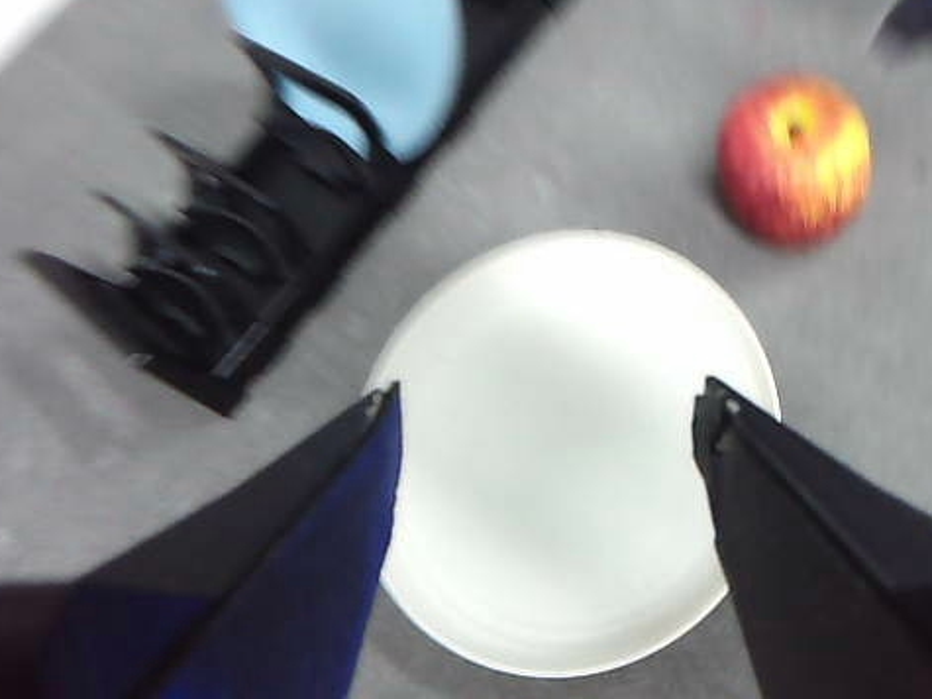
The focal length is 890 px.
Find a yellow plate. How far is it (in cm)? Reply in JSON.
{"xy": [568, 483], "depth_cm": 41.6}
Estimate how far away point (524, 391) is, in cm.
44.6
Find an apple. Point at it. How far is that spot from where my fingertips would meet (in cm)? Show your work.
Where the fingertips would meet: pixel (549, 409), depth ~ 13.3 cm
Apple: pixel (795, 158), depth ~ 40.1 cm
Ahead = object depth - fingertip depth = 40.1 - 13.3 = 26.8 cm
Right of the fingertips ~ 11.0 cm
Down from the fingertips ~ -5.9 cm
Distance = sqrt(ahead**2 + right**2 + down**2) = sqrt(26.8**2 + 11.0**2 + (-5.9)**2) = 29.6 cm
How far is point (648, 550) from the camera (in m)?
0.39
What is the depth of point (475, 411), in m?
0.45
